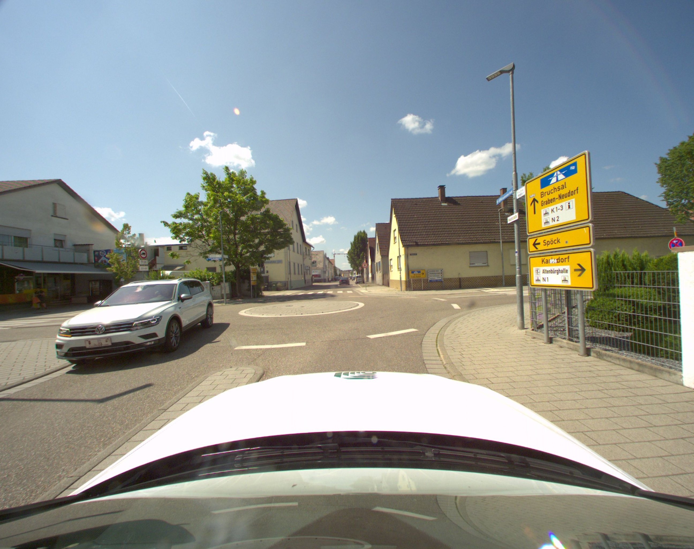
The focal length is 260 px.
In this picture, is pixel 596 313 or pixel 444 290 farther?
pixel 444 290

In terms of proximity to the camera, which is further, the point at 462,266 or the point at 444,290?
the point at 462,266

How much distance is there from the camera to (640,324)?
14.1 feet

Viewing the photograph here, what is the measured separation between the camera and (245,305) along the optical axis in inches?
610

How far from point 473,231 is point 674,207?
50.0ft

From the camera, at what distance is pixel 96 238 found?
82.2ft

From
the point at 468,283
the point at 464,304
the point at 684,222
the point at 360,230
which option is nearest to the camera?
the point at 464,304

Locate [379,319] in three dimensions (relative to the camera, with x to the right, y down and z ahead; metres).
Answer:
(0.94, 1.53, 8.68)

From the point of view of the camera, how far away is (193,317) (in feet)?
23.6

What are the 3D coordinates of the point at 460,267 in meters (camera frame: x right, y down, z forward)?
(9.33, -0.49, 22.24)

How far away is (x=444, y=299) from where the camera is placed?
46.0 feet

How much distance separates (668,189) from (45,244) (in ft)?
167

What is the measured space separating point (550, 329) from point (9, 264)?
95.3ft

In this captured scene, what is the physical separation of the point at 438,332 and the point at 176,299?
6653 millimetres

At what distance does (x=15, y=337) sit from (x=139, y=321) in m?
8.32

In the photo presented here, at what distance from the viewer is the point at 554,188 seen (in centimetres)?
475

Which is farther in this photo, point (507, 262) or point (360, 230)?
point (360, 230)

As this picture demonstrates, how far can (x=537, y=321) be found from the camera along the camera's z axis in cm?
671

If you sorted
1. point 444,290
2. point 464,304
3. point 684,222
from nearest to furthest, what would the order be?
point 464,304
point 444,290
point 684,222

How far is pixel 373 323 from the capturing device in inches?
313

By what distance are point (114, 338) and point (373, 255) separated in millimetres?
45654

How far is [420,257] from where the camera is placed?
22158 millimetres

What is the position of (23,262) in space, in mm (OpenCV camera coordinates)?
(-23067, -747, 18237)
